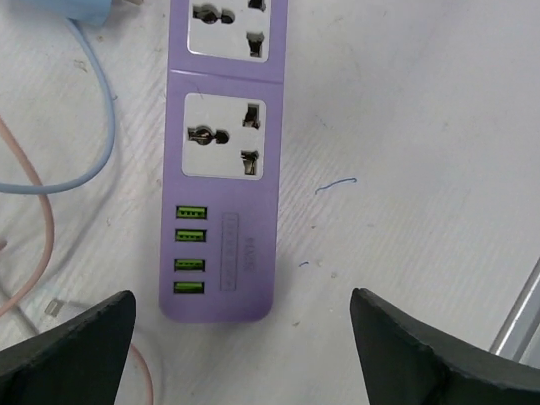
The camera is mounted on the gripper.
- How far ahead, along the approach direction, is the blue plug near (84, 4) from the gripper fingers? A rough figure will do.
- 9 cm
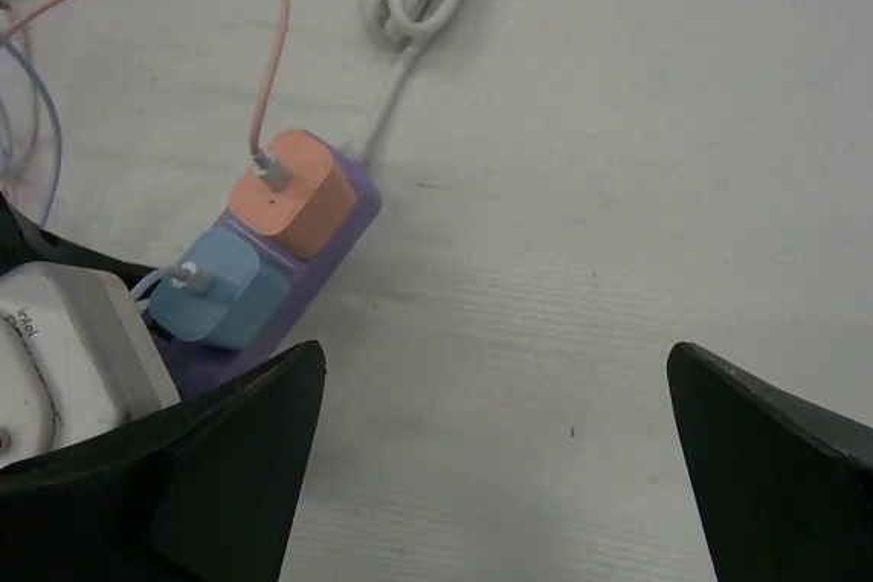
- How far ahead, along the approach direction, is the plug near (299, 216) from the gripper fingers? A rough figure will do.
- 9 cm
